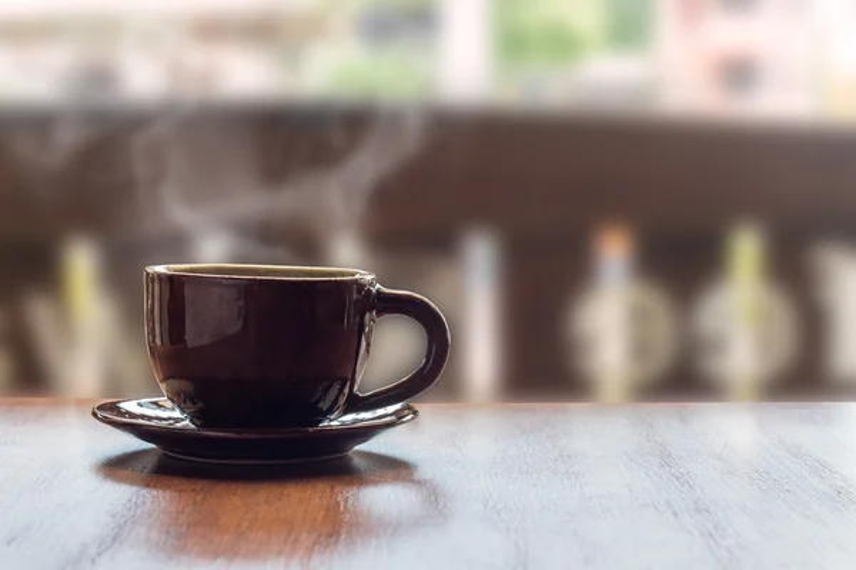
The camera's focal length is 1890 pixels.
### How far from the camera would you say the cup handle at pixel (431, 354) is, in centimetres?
82.3 centimetres.

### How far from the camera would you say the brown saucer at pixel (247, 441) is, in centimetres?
77.3 centimetres.

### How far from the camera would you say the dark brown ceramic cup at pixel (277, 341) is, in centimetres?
78.5 centimetres.

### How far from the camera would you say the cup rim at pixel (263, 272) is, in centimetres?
85.9 centimetres.

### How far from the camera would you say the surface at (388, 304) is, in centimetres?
81.9 centimetres.

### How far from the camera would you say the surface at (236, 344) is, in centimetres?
78.4 centimetres.

